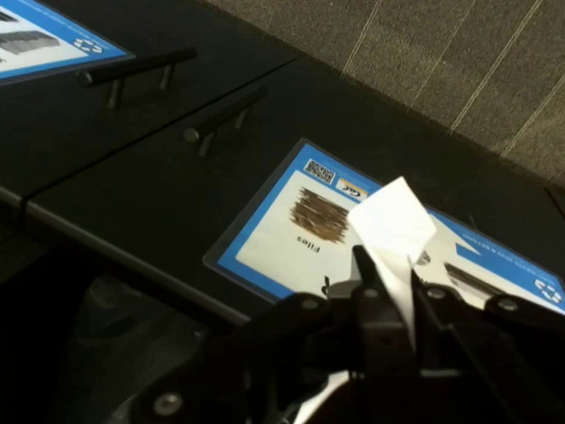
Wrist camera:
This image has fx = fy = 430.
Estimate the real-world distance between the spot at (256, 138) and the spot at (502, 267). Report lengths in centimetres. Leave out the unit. 24.7
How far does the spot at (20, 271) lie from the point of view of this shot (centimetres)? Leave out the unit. 21.3
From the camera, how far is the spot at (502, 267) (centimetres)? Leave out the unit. 37.6
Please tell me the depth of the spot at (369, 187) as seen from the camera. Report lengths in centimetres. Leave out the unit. 40.0
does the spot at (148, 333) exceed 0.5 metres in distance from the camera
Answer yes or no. No.
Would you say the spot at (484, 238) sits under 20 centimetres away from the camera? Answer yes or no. No.
